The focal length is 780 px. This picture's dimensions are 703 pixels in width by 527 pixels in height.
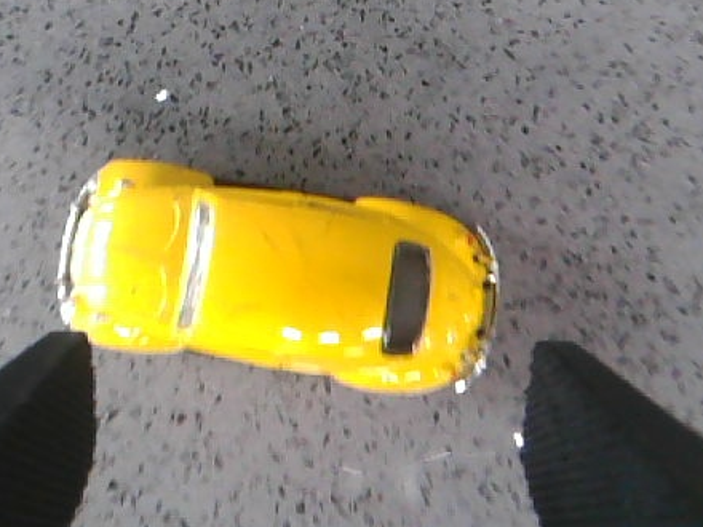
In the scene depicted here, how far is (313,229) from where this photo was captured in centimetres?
17.7

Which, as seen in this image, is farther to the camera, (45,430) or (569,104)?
(569,104)

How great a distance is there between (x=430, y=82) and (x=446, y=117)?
11 millimetres

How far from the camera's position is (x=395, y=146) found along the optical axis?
0.699ft

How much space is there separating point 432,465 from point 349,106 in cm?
9.8

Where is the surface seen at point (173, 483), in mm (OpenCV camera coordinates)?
(-47, 58, 212)

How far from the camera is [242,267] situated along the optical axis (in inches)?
6.93

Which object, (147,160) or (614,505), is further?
(147,160)

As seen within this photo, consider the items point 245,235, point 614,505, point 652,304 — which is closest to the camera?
point 614,505

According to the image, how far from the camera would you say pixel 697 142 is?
8.31 inches

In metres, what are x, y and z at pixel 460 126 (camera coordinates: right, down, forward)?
(0.030, -0.037, 0.213)

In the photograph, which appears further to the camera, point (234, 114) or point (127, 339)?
point (234, 114)

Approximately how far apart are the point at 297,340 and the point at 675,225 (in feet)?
0.345

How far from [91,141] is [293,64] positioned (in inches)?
2.36

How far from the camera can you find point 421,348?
0.185 metres

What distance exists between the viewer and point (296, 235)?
17.6cm

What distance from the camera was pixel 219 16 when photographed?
21.5cm

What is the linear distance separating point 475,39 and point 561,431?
0.134 m

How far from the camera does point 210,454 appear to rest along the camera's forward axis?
21.2 centimetres

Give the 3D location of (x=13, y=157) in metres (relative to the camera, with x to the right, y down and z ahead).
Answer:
(-0.094, -0.030, 0.214)

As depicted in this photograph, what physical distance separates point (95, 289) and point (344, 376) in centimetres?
6.3

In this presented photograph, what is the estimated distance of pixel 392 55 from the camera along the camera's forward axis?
21.4 centimetres

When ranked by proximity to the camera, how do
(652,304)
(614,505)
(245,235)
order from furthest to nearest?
(652,304), (245,235), (614,505)
